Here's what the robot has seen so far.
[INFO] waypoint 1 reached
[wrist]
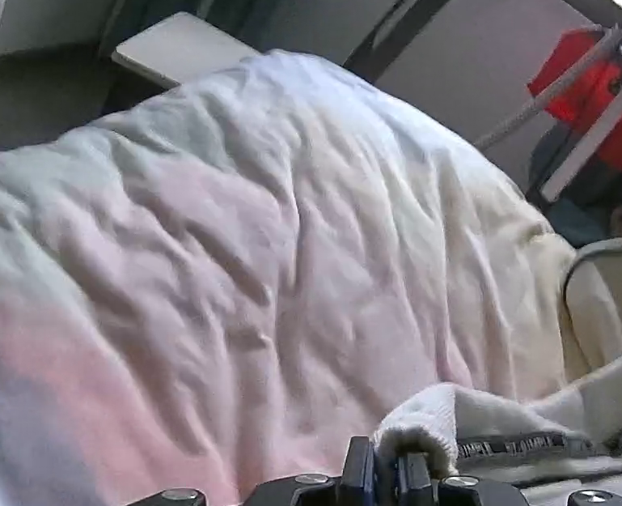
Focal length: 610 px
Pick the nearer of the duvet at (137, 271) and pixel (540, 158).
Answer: the duvet at (137, 271)
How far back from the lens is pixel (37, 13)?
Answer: 1575 mm
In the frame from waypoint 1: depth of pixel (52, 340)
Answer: 242 mm
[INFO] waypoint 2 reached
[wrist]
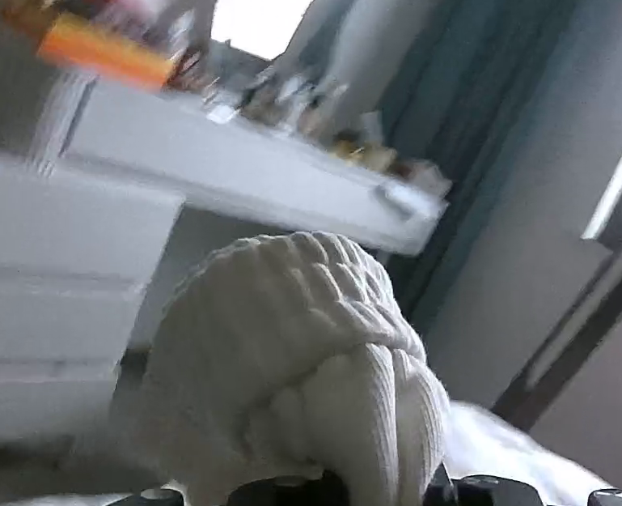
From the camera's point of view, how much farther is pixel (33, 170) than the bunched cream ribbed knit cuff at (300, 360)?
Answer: 721 mm
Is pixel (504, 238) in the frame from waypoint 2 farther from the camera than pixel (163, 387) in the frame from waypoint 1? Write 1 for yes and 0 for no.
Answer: 1
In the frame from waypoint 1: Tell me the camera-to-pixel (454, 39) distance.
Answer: 1682 mm
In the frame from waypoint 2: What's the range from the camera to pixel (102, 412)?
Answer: 1152 mm
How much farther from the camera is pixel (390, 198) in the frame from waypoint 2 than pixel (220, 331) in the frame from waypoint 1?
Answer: 1235 mm
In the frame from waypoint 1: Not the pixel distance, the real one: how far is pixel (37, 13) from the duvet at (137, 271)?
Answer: 1642 mm
